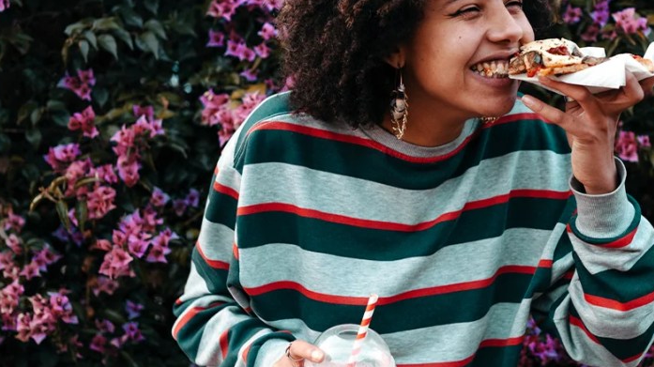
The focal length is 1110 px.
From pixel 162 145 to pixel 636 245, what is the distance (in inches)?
59.0

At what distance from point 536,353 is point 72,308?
4.12 ft

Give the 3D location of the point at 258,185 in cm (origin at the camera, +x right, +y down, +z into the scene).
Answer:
(-13, 0, 206)

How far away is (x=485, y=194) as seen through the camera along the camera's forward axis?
6.78 feet

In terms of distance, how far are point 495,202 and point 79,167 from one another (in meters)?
1.29

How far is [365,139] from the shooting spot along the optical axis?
2056 mm

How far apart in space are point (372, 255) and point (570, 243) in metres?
0.36

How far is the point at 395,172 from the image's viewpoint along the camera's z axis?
204 centimetres

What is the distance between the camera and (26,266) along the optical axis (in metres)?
2.99

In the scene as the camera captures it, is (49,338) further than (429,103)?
Yes

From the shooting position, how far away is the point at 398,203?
2033 millimetres

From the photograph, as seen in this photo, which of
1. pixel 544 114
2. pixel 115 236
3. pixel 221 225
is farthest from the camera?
pixel 115 236

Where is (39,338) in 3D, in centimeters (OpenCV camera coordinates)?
(-75, 41, 297)

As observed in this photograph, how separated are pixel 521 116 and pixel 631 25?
3.02 feet

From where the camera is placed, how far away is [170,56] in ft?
10.2

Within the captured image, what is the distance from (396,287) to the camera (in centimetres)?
202

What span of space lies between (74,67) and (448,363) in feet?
4.94

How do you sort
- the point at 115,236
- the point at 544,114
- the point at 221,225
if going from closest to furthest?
the point at 544,114 < the point at 221,225 < the point at 115,236

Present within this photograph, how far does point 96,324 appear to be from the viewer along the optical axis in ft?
10.0

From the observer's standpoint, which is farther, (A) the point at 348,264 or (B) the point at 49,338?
(B) the point at 49,338

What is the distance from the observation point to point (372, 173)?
80.5 inches

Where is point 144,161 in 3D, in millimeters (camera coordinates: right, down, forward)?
(-480, -57, 2964)

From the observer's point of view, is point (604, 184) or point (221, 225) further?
point (221, 225)
